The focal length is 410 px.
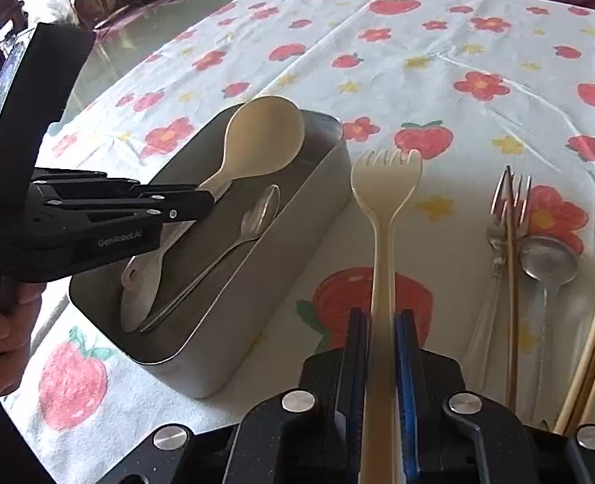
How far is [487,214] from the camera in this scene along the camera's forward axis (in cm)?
26.2

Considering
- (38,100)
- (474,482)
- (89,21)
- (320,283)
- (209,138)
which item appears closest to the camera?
(474,482)

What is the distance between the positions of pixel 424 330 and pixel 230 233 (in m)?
0.161

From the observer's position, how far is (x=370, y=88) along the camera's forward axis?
0.395m

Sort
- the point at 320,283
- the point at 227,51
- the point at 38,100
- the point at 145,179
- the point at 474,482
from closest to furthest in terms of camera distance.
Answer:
the point at 474,482
the point at 38,100
the point at 320,283
the point at 145,179
the point at 227,51

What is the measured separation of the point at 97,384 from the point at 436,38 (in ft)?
1.650

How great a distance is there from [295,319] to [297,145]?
0.119m

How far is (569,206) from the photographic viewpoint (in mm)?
245

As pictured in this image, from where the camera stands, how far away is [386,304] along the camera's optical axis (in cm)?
12.9

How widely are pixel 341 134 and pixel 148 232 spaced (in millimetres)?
154

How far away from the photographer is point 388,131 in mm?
344

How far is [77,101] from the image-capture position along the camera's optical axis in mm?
632

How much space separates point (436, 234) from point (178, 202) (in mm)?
167

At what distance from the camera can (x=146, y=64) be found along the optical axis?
62.5 centimetres

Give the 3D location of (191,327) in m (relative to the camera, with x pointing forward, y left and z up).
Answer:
(0.270, 0.073, -0.057)

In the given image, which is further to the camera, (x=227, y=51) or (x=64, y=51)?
(x=227, y=51)

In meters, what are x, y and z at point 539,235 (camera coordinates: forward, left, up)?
(0.238, -0.159, 0.003)

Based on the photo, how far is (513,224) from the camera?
248 mm

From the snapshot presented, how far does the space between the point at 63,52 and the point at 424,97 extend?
0.324 m

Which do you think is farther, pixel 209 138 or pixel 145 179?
pixel 145 179

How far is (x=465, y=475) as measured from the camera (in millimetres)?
60

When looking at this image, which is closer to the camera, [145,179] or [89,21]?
[145,179]

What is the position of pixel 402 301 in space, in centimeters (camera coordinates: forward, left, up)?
(24.0, -6.2, -3.6)
